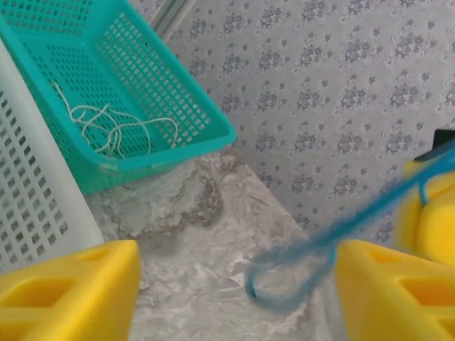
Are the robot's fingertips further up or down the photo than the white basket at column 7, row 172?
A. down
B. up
A.
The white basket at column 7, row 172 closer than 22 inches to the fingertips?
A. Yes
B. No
A.
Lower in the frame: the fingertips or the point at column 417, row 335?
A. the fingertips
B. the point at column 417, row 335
B.
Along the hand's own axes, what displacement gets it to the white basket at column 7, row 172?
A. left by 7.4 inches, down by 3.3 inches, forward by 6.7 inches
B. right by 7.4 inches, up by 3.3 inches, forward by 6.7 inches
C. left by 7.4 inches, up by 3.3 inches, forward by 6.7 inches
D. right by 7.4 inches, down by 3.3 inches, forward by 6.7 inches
A.
